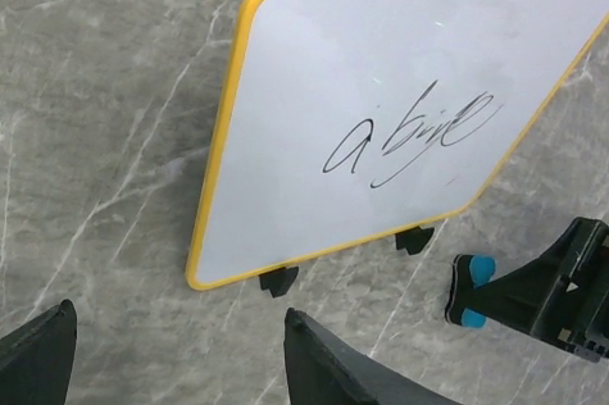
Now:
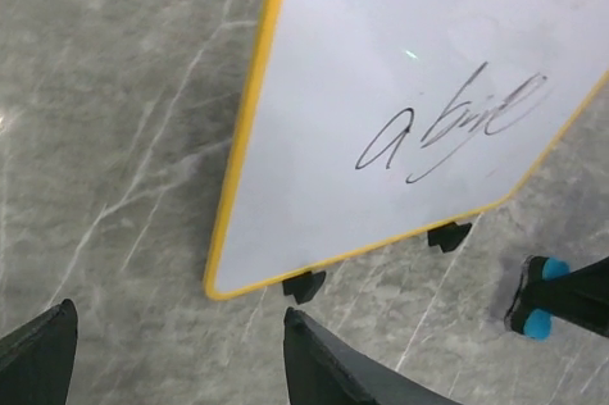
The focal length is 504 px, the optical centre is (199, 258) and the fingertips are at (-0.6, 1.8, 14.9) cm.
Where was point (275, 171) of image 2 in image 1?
[249, 171]
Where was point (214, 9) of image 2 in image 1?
[200, 29]
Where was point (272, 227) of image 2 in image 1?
[248, 223]
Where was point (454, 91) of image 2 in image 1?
[409, 105]
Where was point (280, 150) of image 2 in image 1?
[253, 152]
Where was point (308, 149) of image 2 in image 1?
[279, 152]
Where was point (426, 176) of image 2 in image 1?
[389, 181]
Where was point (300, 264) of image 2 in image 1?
[276, 260]
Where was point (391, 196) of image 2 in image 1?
[357, 199]
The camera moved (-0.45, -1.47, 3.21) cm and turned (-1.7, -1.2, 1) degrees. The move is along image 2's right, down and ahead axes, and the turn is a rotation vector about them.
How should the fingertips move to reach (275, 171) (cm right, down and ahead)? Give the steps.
In image 1: (249, 171)
Lens distortion: small
With the camera's turn undone = (249, 171) rotated by (1.7, 1.2, -1) degrees = (258, 154)
Parallax in x = 258 - 275 = -17 px
Pixels from centre = 258 - 199 = 59 px
Depth = (focal length · move right - pixels from centre · move ahead) / parallax = (504 · (-0.45) - 59 · 3.21) / (-17) = (-226.8 - 189.39) / (-17) = -416.19 / (-17) = 24.5 cm
Right of the camera = (x - centre x) · depth / focal length = (275 - 199) · 24.5 / 504 = 3.7 cm
Down from the camera = (y - centre y) · depth / focal length = (171 - 258) · 24.5 / 504 = -4.2 cm
Offset = (right, down, depth) - fingertips = (3.7, -4.2, 24.5) - (-0.6, 1.8, 14.9) = (4.3, -6.0, 9.6) cm
Between the fingers? no
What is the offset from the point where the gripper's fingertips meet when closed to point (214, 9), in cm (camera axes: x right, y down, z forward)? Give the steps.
In image 1: (200, 29)
Lens distortion: small
With the camera's turn undone = (200, 29) rotated by (1.7, 1.2, -1) degrees = (206, 11)
Parallax in x = 206 - 214 = -8 px, too small to triangulate
Estimated depth ≈ 32.3 cm
Right of the camera = (x - centre x) · depth / focal length = (214 - 199) · 32.3 / 504 = 1.0 cm
Down from the camera = (y - centre y) · depth / focal length = (9 - 258) · 32.3 / 504 = -16.0 cm
Offset = (right, down, depth) - fingertips = (1.0, -16.0, 32.3) - (-0.6, 1.8, 14.9) = (1.6, -17.8, 17.4) cm
Between the fingers? no
